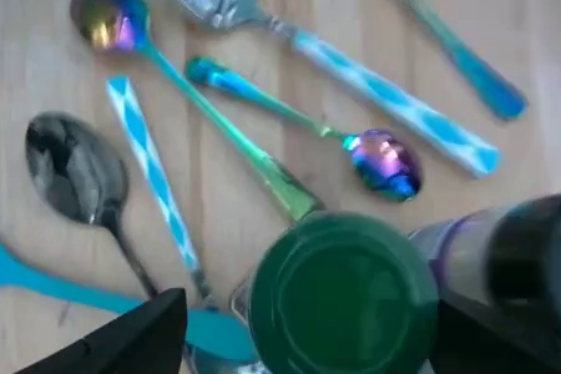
how far sideways is the green lid from the tool tip
I need it in m.
Right by 0.008 m.
To point my fingers straight at the green lid, up or down in my image?
Up.
